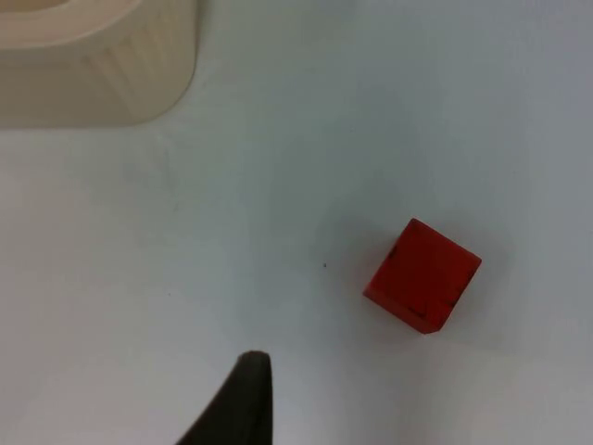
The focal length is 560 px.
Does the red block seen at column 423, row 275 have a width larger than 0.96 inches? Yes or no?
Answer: Yes
